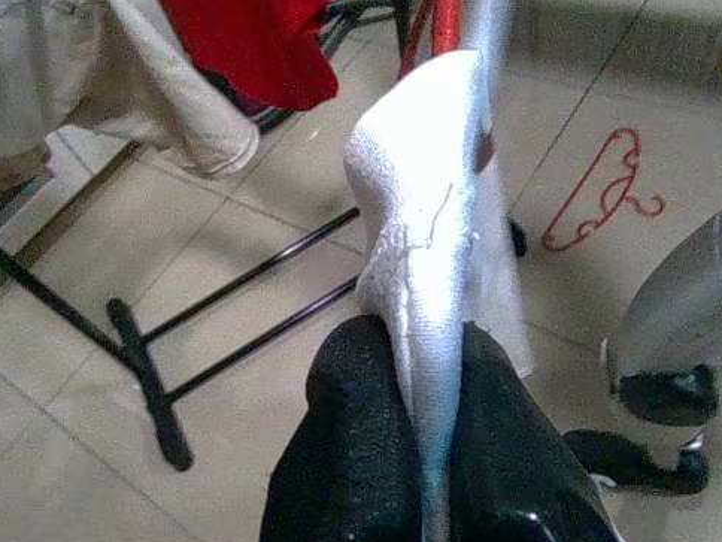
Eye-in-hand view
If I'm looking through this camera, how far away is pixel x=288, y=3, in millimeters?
548 mm.
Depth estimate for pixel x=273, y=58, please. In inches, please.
25.6 in.
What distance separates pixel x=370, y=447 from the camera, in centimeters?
6.3 cm.
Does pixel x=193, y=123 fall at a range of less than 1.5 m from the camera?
Yes.
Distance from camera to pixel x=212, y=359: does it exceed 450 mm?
Yes.
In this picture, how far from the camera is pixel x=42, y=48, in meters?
0.541 m.
